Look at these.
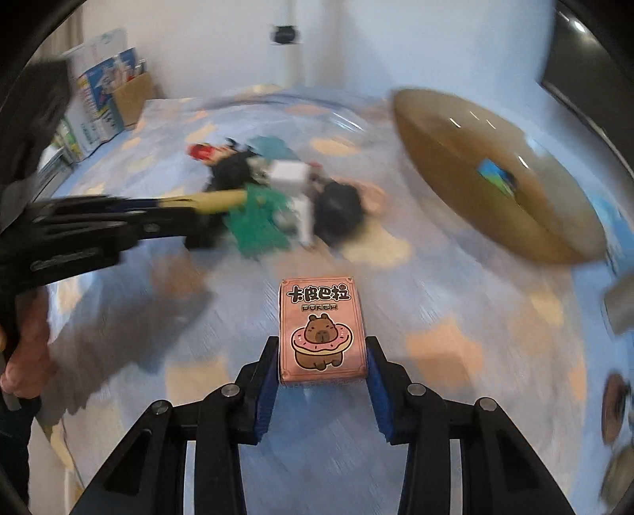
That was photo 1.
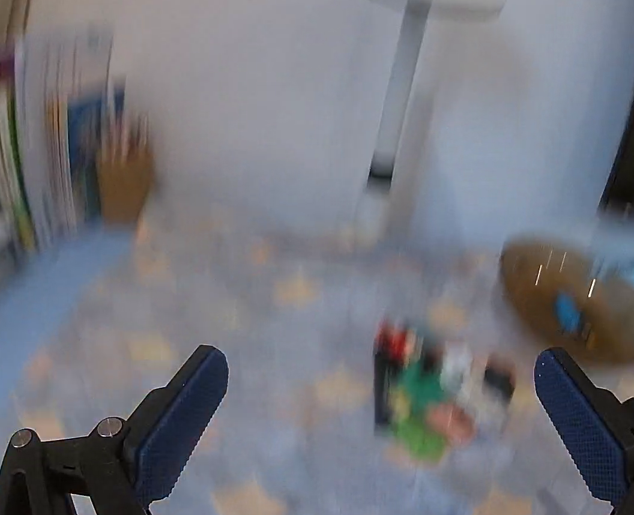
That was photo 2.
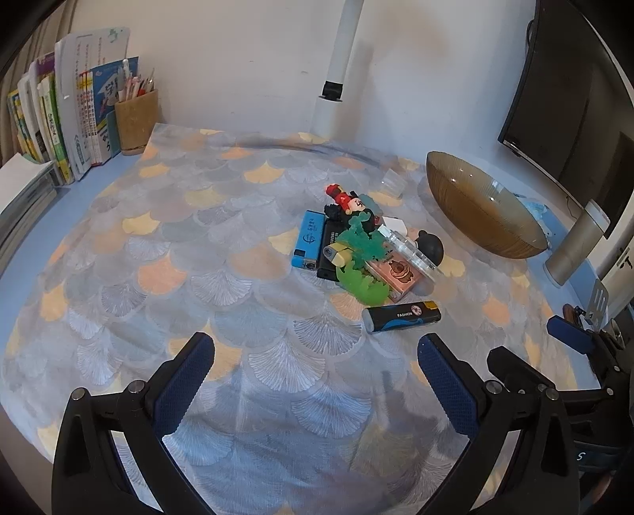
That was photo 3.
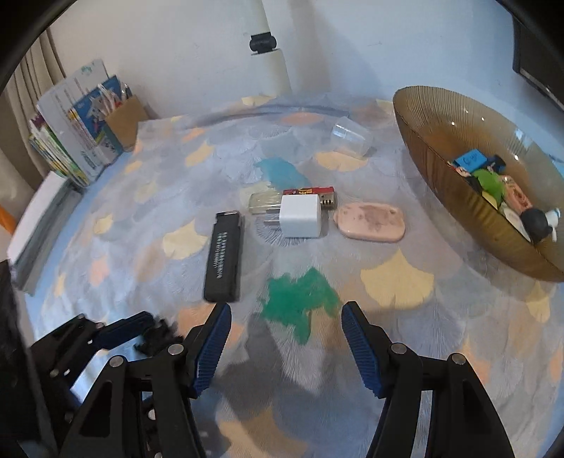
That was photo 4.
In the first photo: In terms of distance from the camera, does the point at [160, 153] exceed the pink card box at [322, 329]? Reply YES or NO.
YES
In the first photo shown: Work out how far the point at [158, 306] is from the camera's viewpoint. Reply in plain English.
I'd estimate 14.3 cm.
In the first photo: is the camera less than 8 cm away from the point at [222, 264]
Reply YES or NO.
NO
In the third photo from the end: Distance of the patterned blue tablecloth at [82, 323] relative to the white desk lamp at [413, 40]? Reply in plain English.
Best guess: 48.5 cm.
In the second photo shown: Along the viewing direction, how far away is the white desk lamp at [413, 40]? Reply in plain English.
Roughly 36.0 cm.
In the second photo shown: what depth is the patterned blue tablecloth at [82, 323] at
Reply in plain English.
About 34.3 cm from the camera.
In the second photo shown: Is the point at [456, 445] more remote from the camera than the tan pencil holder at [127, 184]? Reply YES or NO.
NO
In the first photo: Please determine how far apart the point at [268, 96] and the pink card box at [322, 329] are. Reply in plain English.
~33.5 cm
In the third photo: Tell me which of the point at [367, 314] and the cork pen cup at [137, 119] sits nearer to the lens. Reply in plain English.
The point at [367, 314] is closer to the camera.
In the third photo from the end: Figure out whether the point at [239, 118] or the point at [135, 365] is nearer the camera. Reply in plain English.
It looks like the point at [135, 365] is nearer.
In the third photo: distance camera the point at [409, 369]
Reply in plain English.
Its depth is about 17.8 cm.
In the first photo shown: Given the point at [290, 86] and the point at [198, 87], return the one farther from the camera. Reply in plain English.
That would be the point at [198, 87].
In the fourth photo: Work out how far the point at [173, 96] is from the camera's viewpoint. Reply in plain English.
Its depth is about 35.0 cm.
